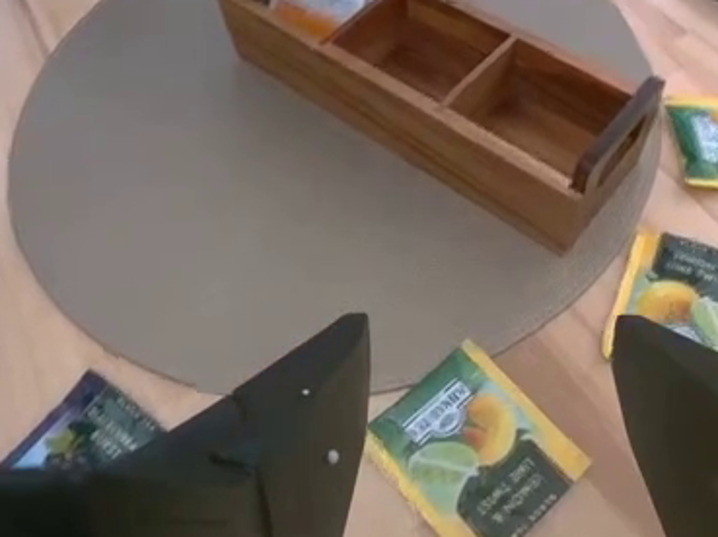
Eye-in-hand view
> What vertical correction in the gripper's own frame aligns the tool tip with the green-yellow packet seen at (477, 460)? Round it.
Down 13 cm.
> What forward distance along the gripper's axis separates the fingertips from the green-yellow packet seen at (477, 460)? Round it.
12 cm.
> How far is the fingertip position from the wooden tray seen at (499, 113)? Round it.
26 cm.
